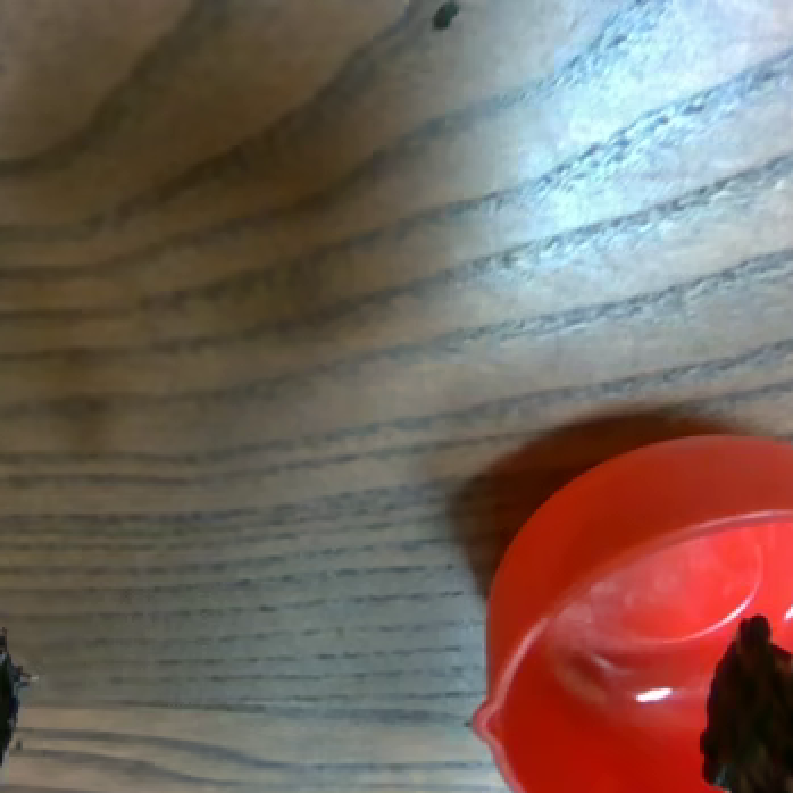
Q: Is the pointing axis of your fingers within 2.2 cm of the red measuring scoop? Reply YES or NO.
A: NO
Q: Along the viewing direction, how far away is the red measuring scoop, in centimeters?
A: Approx. 8.8 cm
